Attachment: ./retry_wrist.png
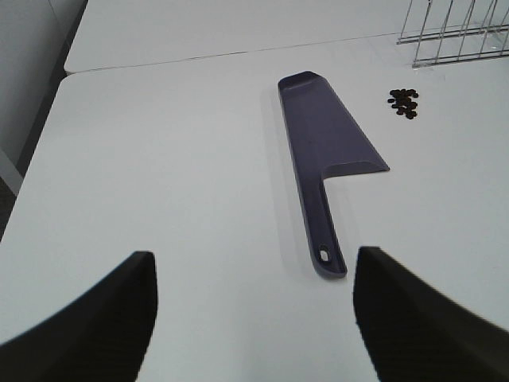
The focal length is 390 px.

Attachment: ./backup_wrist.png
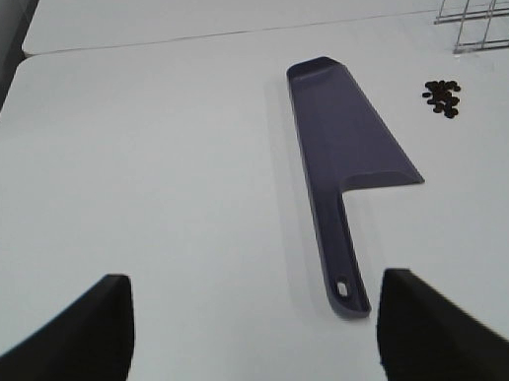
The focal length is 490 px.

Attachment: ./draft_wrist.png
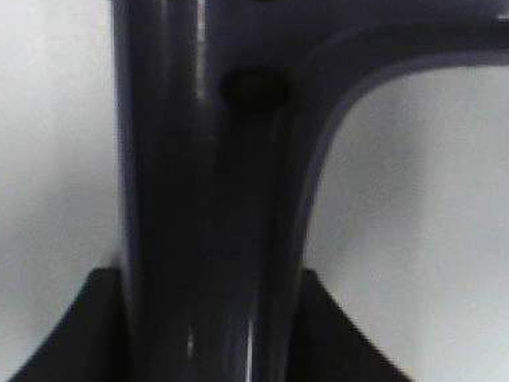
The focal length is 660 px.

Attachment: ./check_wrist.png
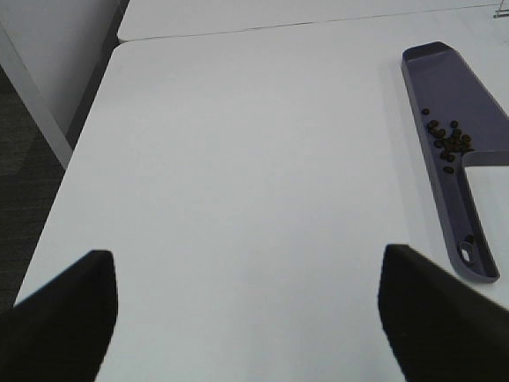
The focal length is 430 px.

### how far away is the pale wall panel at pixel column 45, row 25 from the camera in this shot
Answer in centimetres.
56.9

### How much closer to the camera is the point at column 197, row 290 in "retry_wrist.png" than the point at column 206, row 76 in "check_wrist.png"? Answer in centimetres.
19.9

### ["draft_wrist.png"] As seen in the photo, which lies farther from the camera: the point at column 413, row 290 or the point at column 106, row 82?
point at column 413, row 290

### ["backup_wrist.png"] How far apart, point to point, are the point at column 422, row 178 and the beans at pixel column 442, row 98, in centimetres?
12.7

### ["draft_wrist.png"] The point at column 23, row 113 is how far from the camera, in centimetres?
11.4

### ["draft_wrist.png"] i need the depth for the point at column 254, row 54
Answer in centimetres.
11.2

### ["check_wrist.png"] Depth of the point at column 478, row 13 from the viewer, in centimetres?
61.3

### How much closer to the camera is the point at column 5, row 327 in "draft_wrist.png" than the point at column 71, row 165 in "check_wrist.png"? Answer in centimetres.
38.3

